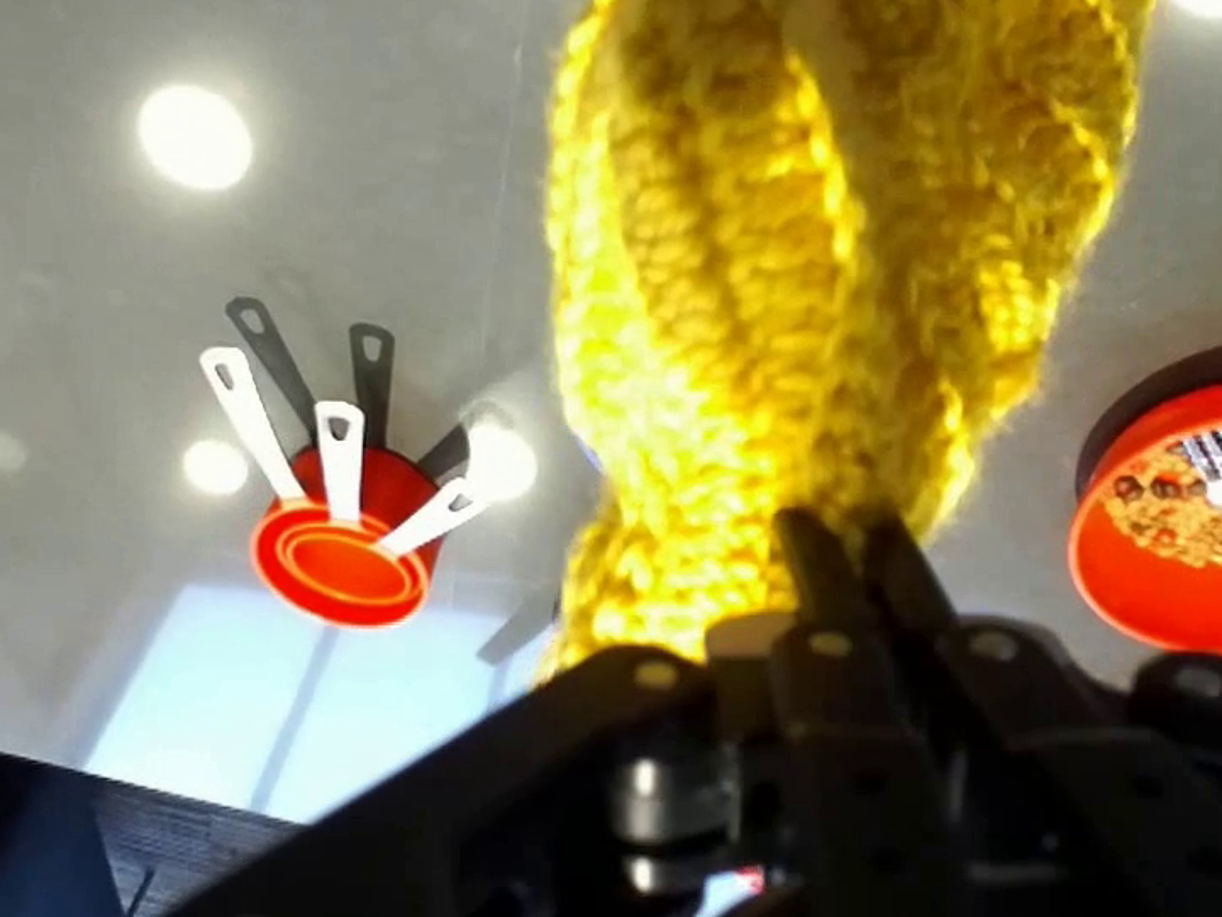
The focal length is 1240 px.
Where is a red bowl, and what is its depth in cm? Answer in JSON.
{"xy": [1175, 604], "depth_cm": 56.3}
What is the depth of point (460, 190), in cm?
49.7
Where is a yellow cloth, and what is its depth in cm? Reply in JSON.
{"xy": [844, 124], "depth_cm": 17.2}
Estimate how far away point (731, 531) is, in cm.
17.2
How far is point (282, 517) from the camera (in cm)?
57.9
